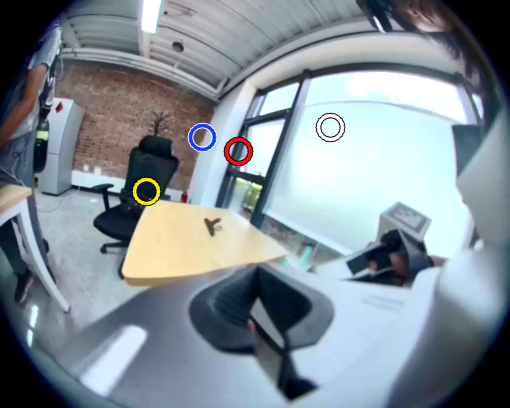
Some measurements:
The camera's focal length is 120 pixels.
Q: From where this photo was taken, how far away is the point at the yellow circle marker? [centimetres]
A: 92.9 cm
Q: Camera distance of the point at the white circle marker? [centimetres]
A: 88.6 cm
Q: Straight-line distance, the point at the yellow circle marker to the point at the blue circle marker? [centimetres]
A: 204.0 cm
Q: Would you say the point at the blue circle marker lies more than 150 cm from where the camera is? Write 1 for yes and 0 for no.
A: 1
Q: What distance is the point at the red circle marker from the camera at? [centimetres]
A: 181.8 cm
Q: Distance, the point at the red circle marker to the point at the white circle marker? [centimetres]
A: 135.0 cm
